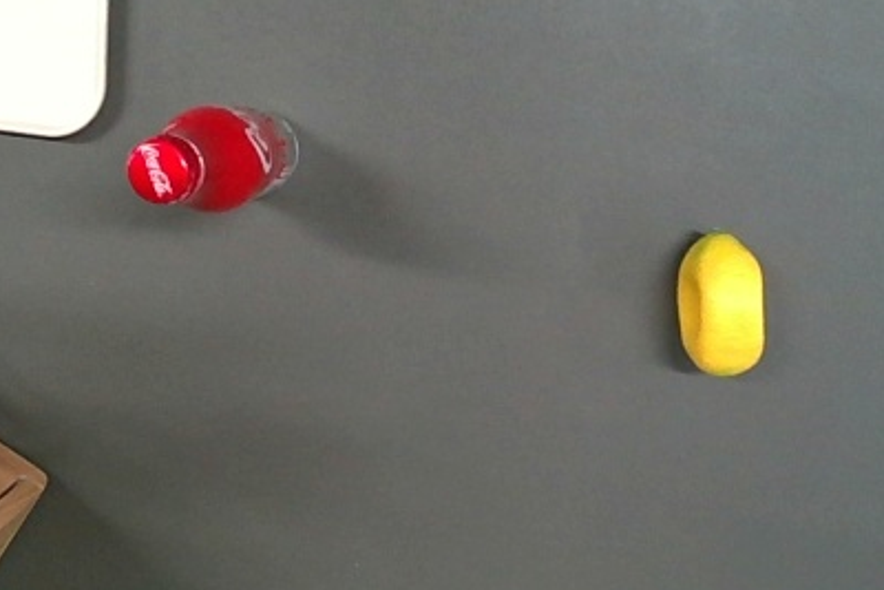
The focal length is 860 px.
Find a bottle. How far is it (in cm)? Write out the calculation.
Location: (215, 160)
Edges: (212, 107), (212, 211)
Span in the image = 211 - 107 = 104 px
True span ≈ 4.9 cm
Depth = focal length × true span / span in the image = 860 × 4.9 / 104 = 40.5 cm
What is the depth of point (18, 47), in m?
0.502
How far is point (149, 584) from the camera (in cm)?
60.3
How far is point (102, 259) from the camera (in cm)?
53.8
